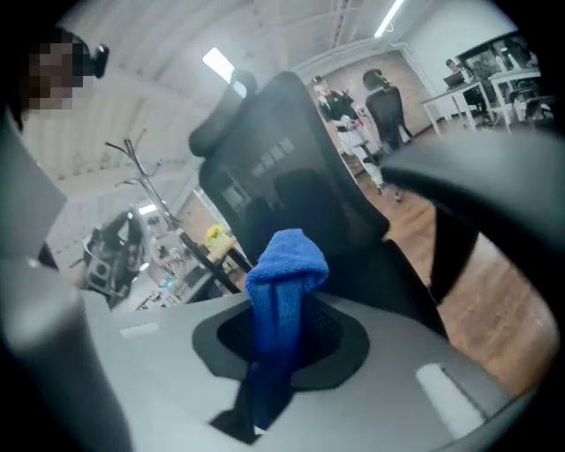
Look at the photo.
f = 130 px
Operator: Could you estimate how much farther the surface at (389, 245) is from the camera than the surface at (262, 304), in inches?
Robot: 8.1
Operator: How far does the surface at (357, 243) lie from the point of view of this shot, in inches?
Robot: 12.5
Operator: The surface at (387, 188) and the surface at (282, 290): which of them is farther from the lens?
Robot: surface at (387, 188)
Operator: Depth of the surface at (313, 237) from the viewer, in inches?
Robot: 13.7
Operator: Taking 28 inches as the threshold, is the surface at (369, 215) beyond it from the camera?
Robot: no
